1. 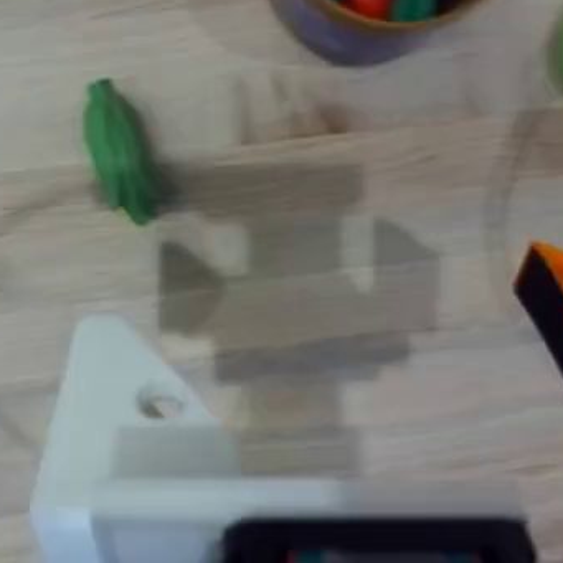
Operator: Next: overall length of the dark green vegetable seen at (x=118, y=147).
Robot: My estimate is 9.8 cm.
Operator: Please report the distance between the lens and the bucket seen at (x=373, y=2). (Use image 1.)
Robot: I'd say 35.6 cm.
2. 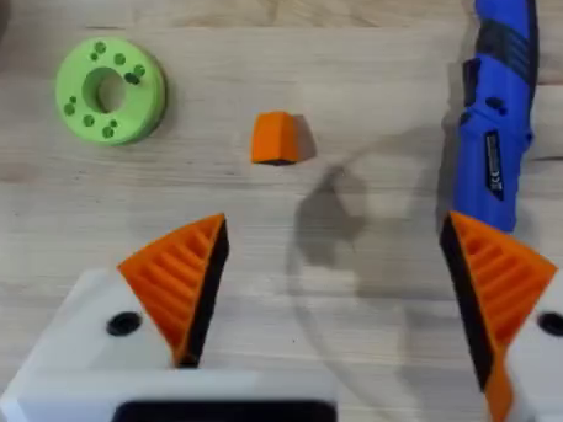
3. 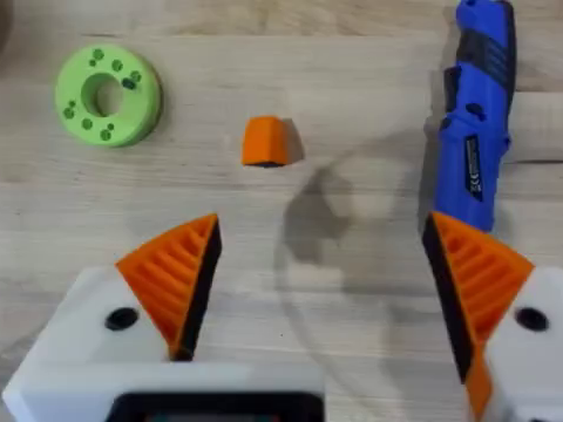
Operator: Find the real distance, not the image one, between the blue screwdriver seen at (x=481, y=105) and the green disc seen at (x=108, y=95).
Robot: Around 31.8 cm.
